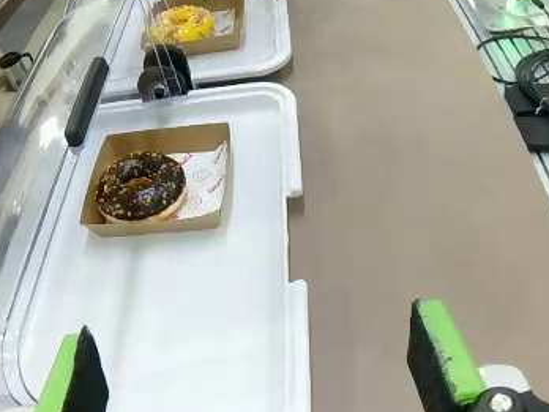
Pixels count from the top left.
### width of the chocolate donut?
approximately 9.2 centimetres

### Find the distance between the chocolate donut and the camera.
approximately 56.7 centimetres

